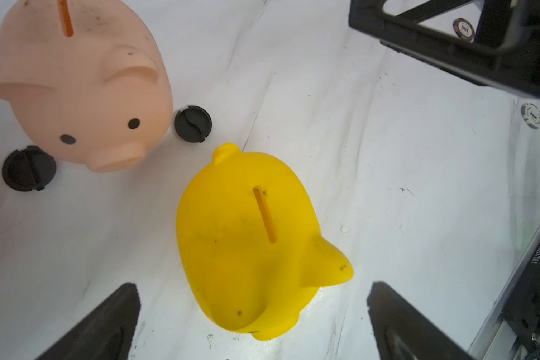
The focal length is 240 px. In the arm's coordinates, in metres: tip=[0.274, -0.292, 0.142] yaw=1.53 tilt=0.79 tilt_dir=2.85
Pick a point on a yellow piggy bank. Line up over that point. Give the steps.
Yellow piggy bank: pixel (259, 259)
Where the gripper would land: (243, 285)
Error right in the picture ≈ 0.010 m
Error up in the picture ≈ 0.010 m
Picture right, in the arm's axes = (cos(yaw), sin(yaw)) = (cos(1.53), sin(1.53)) = (0.041, 0.999)
Picture up, in the arm's axes = (-sin(yaw), cos(yaw)) = (-0.999, 0.041)
Move = error right × picture right + error up × picture up = 0.010 × (0.041, 0.999) + 0.010 × (-0.999, 0.041) = (-0.010, 0.010) m
Target = tip + move = (0.274, -0.292) + (-0.010, 0.010) = (0.264, -0.282) m
Distance to move = √((-0.010)² + 0.010²) = 0.014 m
Lined up before moving (within 0.02 m)? 0.014 < 0.02, so yes
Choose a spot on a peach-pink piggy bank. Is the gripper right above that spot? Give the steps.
Peach-pink piggy bank: pixel (77, 74)
Where the gripper would land: (243, 285)
Error right in the picture ≈ -0.091 m
Error up in the picture ≈ 0.100 m
Picture right, in the arm's axes = (cos(yaw), sin(yaw)) = (cos(1.53), sin(1.53)) = (0.041, 0.999)
Picture up, in the arm's axes = (-sin(yaw), cos(yaw)) = (-0.999, 0.041)
Move = error right × picture right + error up × picture up = -0.091 × (0.041, 0.999) + 0.100 × (-0.999, 0.041) = (-0.104, -0.087) m
Target = tip + move = (0.274, -0.292) + (-0.104, -0.087) = (0.170, -0.379) m
Distance to move = √((-0.104)² + (-0.087)²) = 0.136 m
Lined up (within 0.02 m)? 0.136 ≥ 0.02, so no
